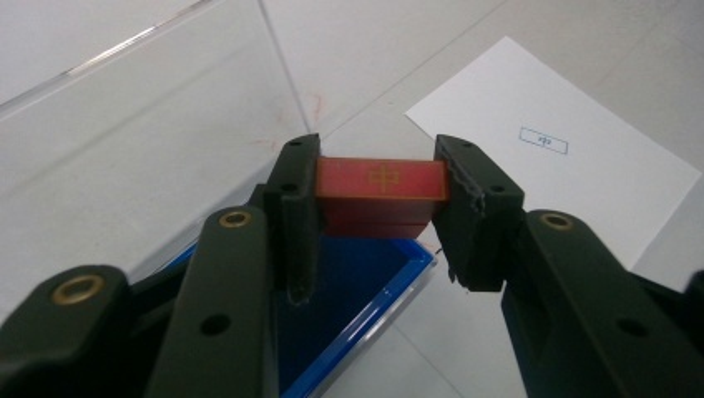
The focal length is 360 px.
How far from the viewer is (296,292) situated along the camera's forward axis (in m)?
0.087

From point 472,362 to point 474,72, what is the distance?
0.587ft

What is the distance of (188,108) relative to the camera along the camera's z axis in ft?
0.695

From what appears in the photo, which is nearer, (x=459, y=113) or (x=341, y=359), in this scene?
(x=341, y=359)

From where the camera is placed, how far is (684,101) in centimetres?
24.4

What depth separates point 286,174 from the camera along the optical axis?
3.44 inches

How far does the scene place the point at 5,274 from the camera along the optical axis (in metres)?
0.167

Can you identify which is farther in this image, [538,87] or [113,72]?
[538,87]

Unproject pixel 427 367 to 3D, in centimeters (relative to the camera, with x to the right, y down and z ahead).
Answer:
(3.5, 7.7, 16.5)

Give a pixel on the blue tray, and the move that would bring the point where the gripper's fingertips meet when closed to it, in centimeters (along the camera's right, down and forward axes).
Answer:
(374, 281), offset (0.5, 4.2, 5.7)

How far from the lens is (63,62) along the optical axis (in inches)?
8.65

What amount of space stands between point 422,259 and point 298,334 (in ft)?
0.213

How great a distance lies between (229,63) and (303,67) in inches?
1.81

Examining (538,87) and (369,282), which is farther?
(538,87)

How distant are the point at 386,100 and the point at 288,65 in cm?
6.7

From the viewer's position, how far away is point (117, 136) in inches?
7.89

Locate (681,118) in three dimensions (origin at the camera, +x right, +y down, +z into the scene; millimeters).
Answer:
(219, -54, 238)

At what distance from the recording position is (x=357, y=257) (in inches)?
6.63
